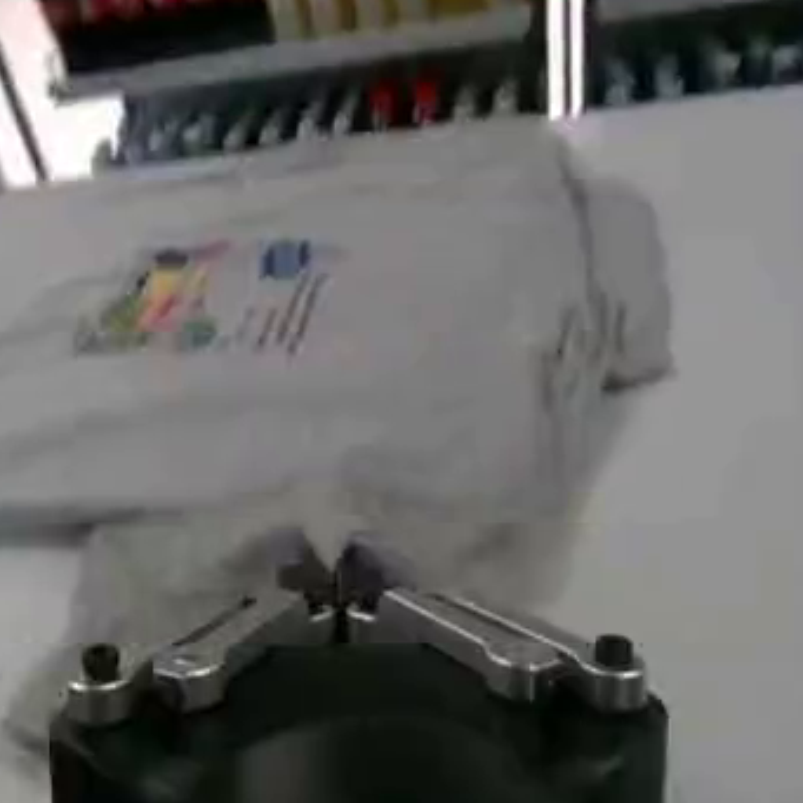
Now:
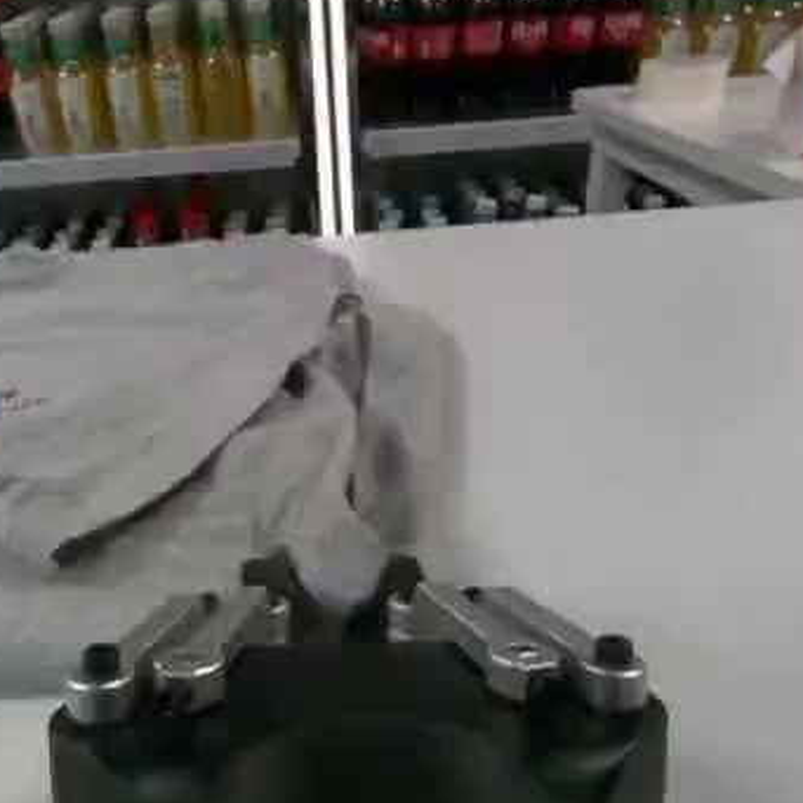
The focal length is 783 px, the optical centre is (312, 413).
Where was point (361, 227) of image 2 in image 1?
[590, 102]
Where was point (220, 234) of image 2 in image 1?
[449, 110]
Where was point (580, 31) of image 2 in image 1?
out of view
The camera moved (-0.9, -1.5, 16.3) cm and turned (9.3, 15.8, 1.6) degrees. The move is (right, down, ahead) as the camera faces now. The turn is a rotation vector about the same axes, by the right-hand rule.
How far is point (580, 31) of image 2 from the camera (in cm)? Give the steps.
Match in image 1: out of view, so can't triangulate
Depth ≈ 116.4 cm
